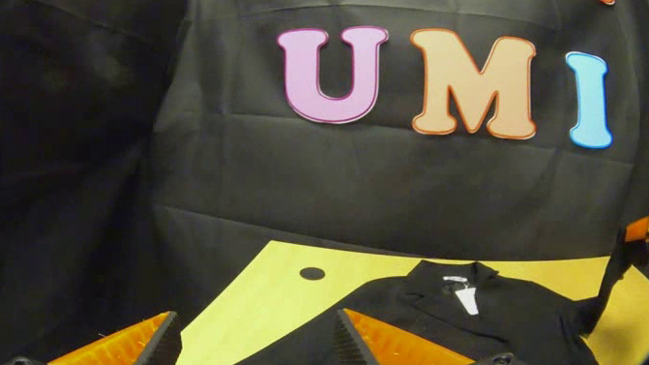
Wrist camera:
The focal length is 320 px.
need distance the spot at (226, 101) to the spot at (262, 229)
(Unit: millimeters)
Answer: 447
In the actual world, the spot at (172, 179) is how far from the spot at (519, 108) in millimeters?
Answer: 1020
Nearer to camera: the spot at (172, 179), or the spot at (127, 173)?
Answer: spot at (127, 173)
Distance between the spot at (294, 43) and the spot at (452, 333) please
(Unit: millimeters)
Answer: 841
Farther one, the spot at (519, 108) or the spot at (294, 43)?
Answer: spot at (294, 43)
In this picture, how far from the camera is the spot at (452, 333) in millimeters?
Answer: 372
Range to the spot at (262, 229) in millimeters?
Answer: 865
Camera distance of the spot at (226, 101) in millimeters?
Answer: 848
